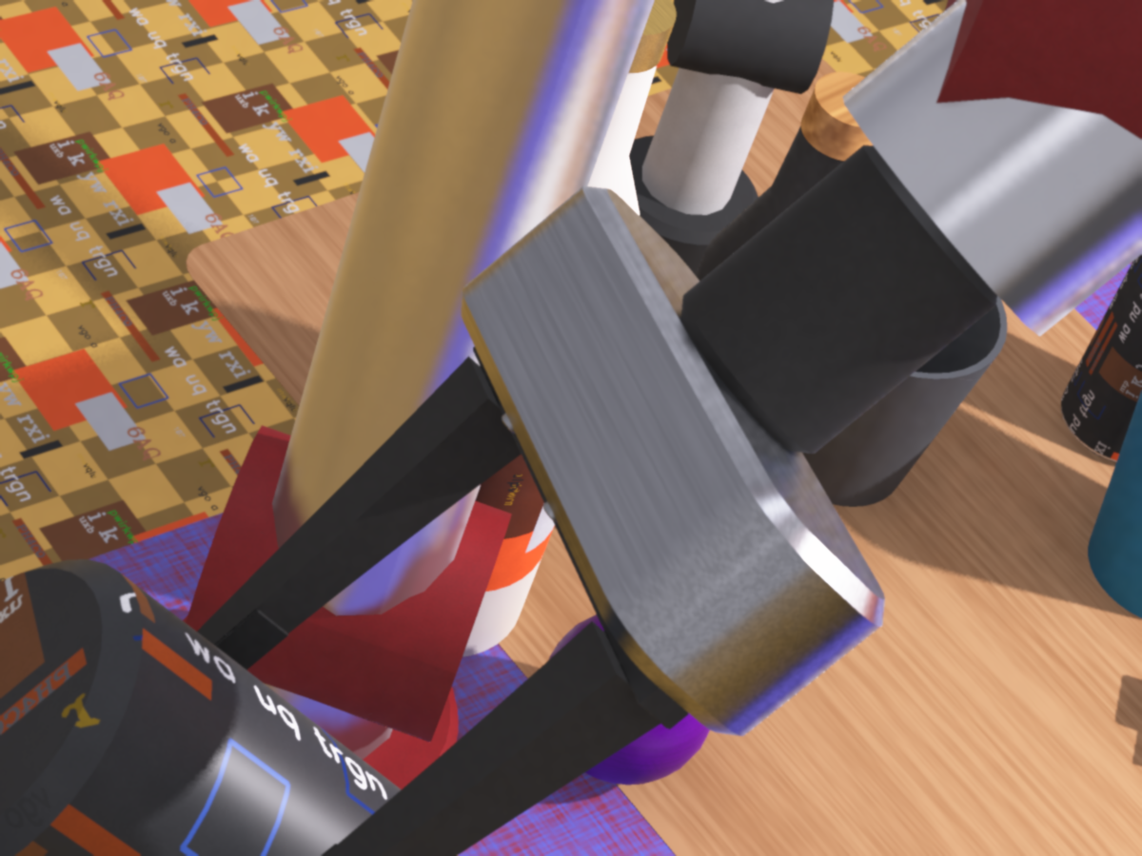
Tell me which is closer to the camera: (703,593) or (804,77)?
(703,593)

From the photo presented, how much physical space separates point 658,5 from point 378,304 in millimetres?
165

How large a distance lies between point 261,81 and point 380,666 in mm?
1361

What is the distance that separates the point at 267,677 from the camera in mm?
1155

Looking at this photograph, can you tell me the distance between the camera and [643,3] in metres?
0.92

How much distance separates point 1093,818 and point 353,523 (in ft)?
2.05

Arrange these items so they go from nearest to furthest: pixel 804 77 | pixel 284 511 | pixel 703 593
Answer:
pixel 703 593 → pixel 284 511 → pixel 804 77

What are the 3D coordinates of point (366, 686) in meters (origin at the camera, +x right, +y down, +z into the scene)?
(-0.070, 0.089, 1.142)

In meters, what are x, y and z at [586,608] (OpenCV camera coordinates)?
(0.006, 0.072, 1.329)

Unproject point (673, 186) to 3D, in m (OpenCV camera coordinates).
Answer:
(0.044, -0.105, 1.446)

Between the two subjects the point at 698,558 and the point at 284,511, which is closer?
the point at 698,558

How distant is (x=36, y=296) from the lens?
2237 millimetres

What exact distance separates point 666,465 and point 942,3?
2100 millimetres

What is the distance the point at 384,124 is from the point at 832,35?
1.72 meters

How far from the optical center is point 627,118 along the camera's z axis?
3.695 feet

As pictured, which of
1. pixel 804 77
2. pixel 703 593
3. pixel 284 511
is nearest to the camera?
pixel 703 593

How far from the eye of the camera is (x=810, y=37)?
54.34 inches

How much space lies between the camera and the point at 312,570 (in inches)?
30.41

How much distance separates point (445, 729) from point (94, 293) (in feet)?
3.56

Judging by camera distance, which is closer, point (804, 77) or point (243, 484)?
point (243, 484)

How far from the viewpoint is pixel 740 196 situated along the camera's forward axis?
57.95 inches

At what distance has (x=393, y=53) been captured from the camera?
2.51 meters

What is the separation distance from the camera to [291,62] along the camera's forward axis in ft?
8.10
